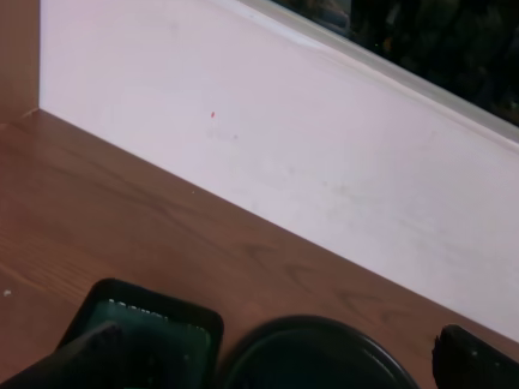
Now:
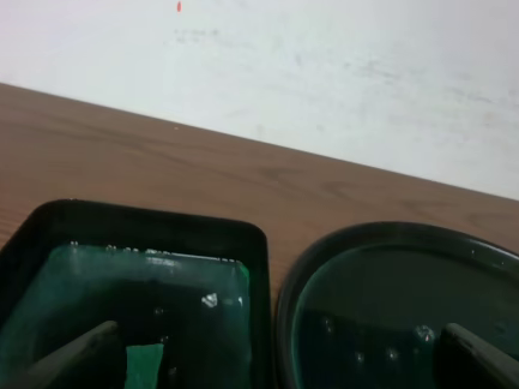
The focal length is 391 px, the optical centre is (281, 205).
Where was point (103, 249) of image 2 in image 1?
[128, 307]
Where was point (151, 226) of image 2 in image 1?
[158, 301]
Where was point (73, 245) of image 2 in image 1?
[110, 302]
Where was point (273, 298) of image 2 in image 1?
[221, 361]
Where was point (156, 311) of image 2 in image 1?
[151, 360]
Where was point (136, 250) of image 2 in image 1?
[147, 312]
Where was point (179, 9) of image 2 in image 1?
[212, 116]
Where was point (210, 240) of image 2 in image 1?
[192, 316]
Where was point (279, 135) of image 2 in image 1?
[268, 213]
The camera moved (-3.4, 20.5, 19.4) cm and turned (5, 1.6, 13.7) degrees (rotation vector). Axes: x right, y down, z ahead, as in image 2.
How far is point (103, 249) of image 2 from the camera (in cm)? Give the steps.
In image 1: (128, 307)
Lens distortion: small
With the camera's turn undone = (128, 307) rotated by (-5, -1.6, -13.7) degrees = (144, 382)
Parallax in y = 382 - 249 = 133 px
Pixels from centre = 382 - 205 = 177 px
Depth = (focal length · move down - pixels from centre · move ahead) / parallax = (391 · 20.5 - 177 · 19.4) / 133 = (8015.5 - 3433.8) / 133 = 4581.7 / 133 = 34.4 cm
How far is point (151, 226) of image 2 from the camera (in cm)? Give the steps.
In image 1: (158, 301)
Lens distortion: small
With the camera's turn undone = (158, 301) rotated by (-5, -1.6, -13.7) degrees = (174, 368)
Parallax in y = 368 - 226 = 142 px
Pixels from centre = 368 - 205 = 163 px
Depth = (focal length · move down - pixels from centre · move ahead) / parallax = (391 · 20.5 - 163 · 19.4) / 142 = (8015.5 - 3162.2) / 142 = 4853.3 / 142 = 34.2 cm
